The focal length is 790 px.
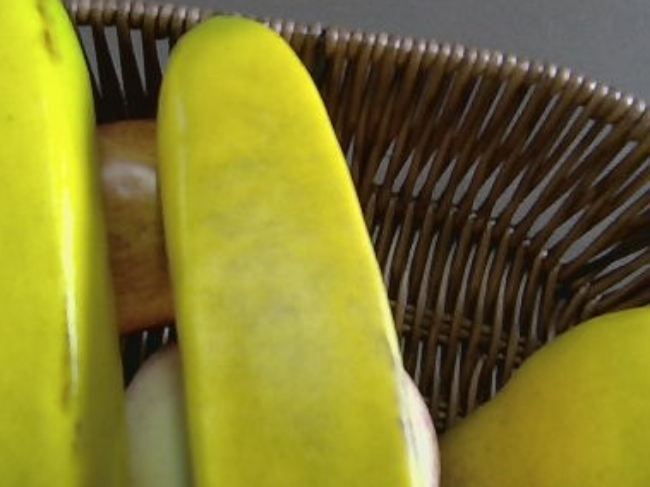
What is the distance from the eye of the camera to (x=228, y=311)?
125 mm

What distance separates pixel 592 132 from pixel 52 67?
0.133 metres

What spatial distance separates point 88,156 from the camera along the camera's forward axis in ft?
0.497

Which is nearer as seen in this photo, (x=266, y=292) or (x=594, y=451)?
(x=266, y=292)

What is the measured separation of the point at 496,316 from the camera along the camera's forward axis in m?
0.235

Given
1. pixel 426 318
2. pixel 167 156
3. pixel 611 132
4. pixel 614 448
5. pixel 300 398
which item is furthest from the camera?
pixel 426 318

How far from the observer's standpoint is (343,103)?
0.211m

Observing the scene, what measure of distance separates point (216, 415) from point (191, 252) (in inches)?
1.09

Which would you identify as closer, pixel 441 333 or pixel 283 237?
pixel 283 237

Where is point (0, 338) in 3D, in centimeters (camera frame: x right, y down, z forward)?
(-5.7, 1.7, 13.4)

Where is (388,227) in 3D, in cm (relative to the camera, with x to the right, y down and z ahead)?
(1.8, -0.5, 23.3)

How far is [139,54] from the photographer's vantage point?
204mm

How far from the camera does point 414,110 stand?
8.32 inches

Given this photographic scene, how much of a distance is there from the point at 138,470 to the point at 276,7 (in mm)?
151

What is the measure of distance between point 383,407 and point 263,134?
0.170ft

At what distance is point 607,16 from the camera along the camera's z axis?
0.248m

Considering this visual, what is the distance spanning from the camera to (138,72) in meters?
0.205

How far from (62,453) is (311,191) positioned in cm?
6.2

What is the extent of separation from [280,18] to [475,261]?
0.094 meters

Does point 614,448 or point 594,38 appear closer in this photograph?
point 614,448

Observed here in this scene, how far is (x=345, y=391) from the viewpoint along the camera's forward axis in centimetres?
11.9

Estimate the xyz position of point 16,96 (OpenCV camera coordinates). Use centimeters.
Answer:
(-5.8, -2.8, 14.5)

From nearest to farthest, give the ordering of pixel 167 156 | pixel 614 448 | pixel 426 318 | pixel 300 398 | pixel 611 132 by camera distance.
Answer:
pixel 300 398 → pixel 167 156 → pixel 614 448 → pixel 611 132 → pixel 426 318
